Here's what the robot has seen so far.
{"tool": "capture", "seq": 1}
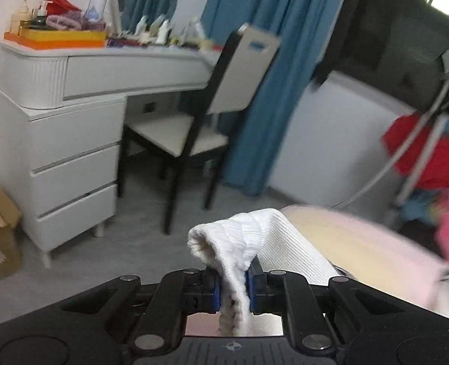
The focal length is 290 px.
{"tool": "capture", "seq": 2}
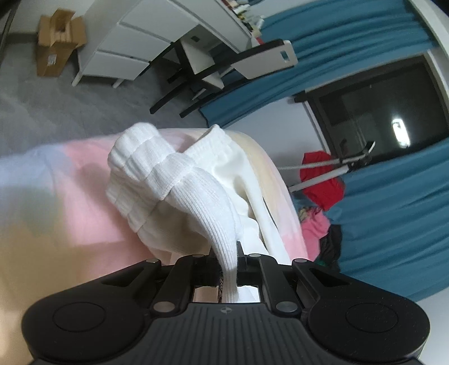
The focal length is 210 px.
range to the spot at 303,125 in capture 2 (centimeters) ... 162
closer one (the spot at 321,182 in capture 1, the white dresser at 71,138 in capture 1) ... white dresser at 71,138 in capture 1
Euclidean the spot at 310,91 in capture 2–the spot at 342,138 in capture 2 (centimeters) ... 50
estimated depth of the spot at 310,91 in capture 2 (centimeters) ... 157
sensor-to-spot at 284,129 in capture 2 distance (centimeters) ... 169
